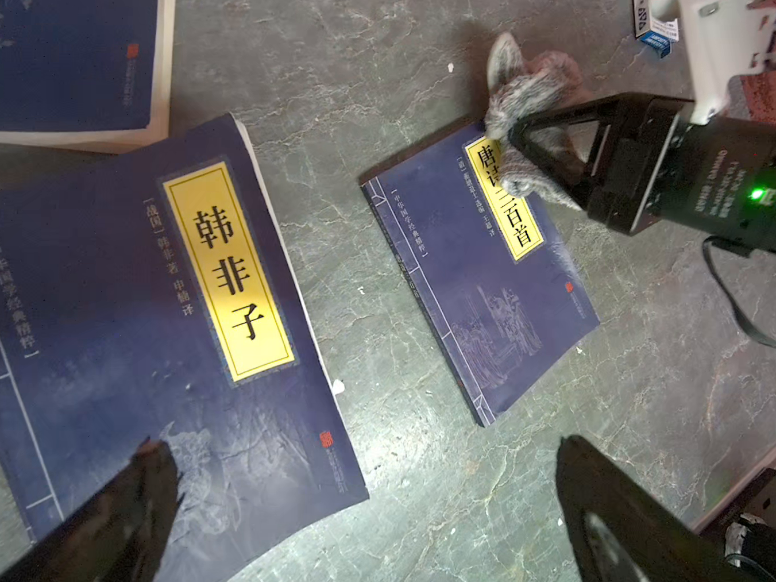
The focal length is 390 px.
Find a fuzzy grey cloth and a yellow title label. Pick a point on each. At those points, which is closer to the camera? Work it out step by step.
Fuzzy grey cloth: at (530, 87), depth ~ 28.2 cm
Yellow title label: at (201, 194), depth ~ 17.0 cm
Comparison: 17.0 < 28.2
Closer: yellow title label
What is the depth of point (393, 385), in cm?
26.0
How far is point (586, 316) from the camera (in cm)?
32.3
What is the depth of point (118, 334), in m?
0.16
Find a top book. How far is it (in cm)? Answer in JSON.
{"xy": [6, 22], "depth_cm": 18.5}
